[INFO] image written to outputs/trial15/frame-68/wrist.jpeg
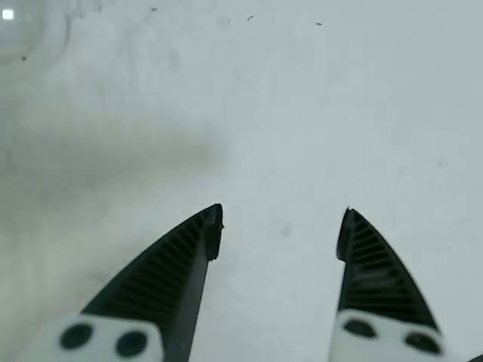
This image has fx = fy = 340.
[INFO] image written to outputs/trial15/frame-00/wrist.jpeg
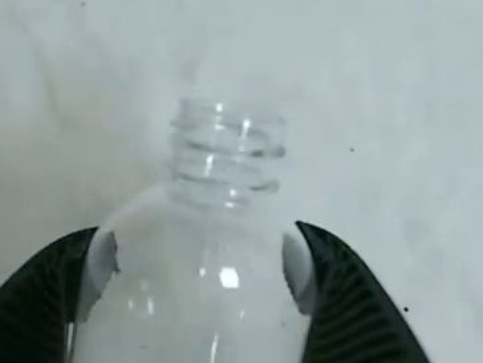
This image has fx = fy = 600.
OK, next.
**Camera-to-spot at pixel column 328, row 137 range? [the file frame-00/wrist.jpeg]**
~16.8 cm

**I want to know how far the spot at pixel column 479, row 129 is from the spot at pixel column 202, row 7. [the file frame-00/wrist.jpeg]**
~8.5 cm

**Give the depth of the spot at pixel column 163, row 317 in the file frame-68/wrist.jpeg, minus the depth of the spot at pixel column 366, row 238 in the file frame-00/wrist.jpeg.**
-8.2 cm

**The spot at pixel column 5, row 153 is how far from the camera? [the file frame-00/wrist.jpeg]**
~16.1 cm

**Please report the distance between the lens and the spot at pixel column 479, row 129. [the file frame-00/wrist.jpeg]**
~17.2 cm

